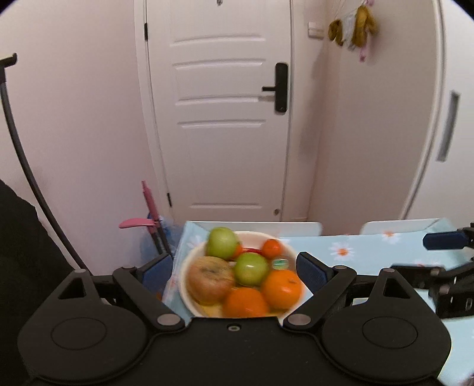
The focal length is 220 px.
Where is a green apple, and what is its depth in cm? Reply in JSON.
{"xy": [222, 241], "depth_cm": 33.7}
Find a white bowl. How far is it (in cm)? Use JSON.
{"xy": [249, 239], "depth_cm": 41.2}
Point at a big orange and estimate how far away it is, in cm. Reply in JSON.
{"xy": [282, 288], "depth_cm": 27.4}
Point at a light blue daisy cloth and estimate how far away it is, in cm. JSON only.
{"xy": [367, 254], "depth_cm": 39.2}
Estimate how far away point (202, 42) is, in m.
0.906
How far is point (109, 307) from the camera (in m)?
0.060
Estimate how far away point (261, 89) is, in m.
1.045
